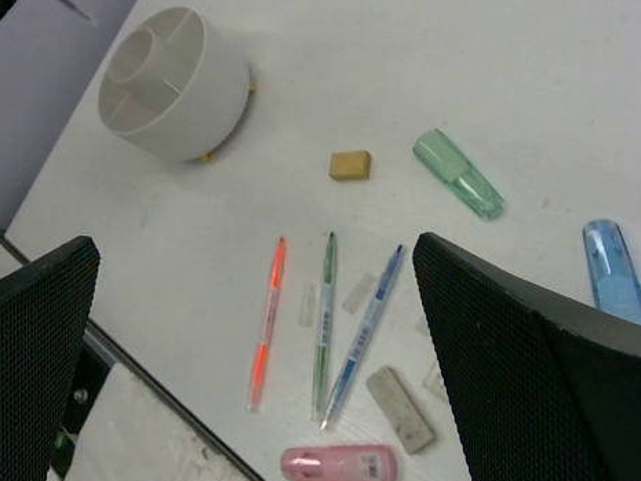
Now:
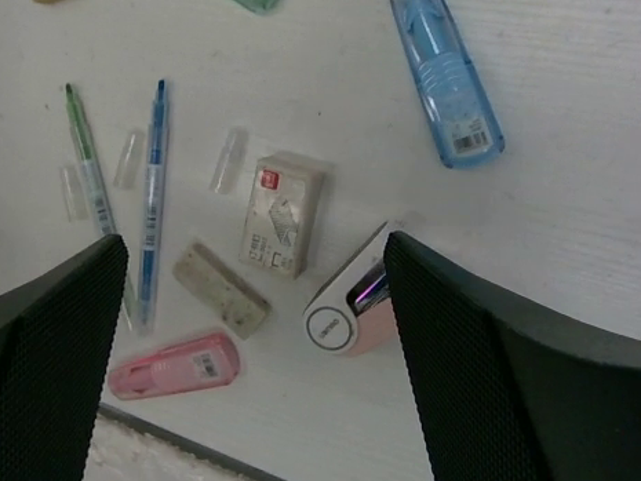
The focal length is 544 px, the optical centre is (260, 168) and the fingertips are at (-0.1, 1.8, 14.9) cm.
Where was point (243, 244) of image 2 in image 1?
[429, 374]
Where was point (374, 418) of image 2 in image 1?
out of view
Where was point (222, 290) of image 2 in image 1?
[402, 406]
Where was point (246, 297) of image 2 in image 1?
[419, 417]
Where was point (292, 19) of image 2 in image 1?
[507, 229]
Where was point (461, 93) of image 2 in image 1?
[628, 304]
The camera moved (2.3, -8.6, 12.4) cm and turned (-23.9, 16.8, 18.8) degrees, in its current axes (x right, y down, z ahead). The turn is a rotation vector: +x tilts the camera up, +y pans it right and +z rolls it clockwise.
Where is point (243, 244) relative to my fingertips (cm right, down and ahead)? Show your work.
Match in image 1: (429, 374)
Lens distortion: small
Without the rotation = (429, 374) rotated by (23.9, -16.8, -18.8) degrees = (277, 103)
Parallax in y = 103 − 244 = -141 px
Pixels from centre = 103 − 168 = -65 px
Depth = (focal length × move down − pixels from centre × move ahead) ÷ parallax = (544 × (-8.6) − (-65) × 12.4) ÷ (-141) = (-4678.4 − (-806)) ÷ (-141) = -3872.4 ÷ (-141) = 27.5 cm
Right of the camera = (x − centre x) × depth ÷ focal length = (243 − 260) × 27.5 ÷ 544 = -0.9 cm
Down from the camera = (y − centre y) × depth ÷ focal length = (244 − 168) × 27.5 ÷ 544 = 3.8 cm
From the fingertips = (right, down, depth) − fingertips = (-0.9, 3.8, 27.5) − (-0.1, 1.8, 14.9) = (-0.8, 2.0, 12.6) cm
Would closing now pinch that exact spot? no
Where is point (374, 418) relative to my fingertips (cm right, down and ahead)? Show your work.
Match in image 1: out of view, so can't triangulate
Depth ≈ 26.9 cm
Right of the camera ≈ 5.7 cm
Down from the camera ≈ 12.5 cm
From the fingertips = (right, down, depth) − fingertips = (5.7, 12.5, 26.9) − (-0.1, 1.8, 14.9) = (5.8, 10.7, 12.0) cm
Would closing now pinch that exact spot? no
